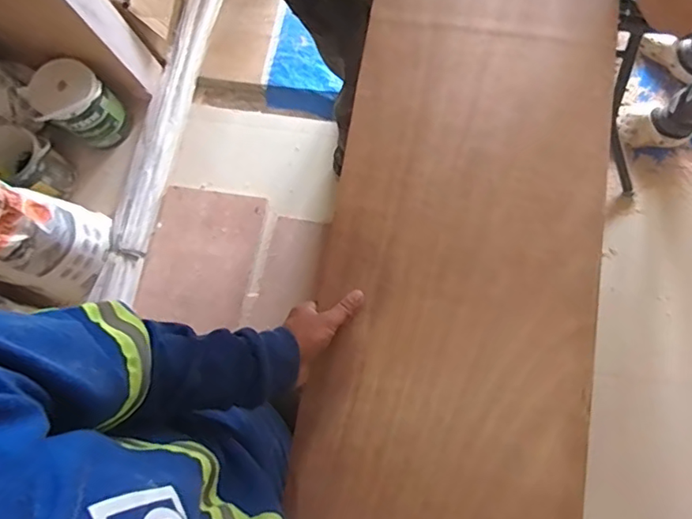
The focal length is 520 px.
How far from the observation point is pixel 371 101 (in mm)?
686

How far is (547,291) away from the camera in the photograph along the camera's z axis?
0.579 m

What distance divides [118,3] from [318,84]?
0.560 m

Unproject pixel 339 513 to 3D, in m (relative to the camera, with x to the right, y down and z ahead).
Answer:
(-0.005, 0.279, 0.582)

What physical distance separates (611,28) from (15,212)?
1.231 metres

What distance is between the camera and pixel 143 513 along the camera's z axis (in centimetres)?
27.5

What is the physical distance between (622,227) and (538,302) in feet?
3.546

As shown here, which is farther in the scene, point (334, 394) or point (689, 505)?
point (689, 505)

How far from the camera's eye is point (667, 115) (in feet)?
4.538

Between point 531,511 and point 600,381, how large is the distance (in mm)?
1042

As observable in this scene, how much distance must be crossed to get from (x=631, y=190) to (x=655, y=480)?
0.807 meters

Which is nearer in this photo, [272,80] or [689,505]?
[689,505]

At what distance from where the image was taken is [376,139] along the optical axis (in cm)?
67.0

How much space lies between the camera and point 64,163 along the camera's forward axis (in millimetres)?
1663

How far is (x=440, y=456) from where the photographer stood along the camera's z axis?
1.878 feet

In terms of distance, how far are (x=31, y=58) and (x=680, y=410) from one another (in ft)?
6.563

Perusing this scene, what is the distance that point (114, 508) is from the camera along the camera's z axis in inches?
10.15

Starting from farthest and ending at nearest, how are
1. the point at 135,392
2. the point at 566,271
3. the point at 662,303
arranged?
the point at 662,303, the point at 566,271, the point at 135,392

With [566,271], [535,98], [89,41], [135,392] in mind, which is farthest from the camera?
[89,41]

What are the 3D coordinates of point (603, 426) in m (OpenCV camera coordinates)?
(0.724, 0.472, 1.393)

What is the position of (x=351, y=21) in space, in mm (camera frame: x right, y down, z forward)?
(12, -377, 835)

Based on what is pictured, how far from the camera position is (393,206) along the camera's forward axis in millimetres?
644

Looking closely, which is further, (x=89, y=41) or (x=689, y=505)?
(x=89, y=41)
